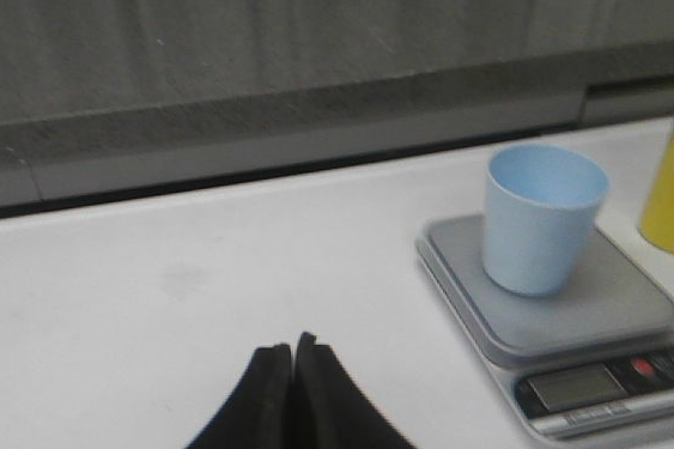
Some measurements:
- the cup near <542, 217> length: 4 in
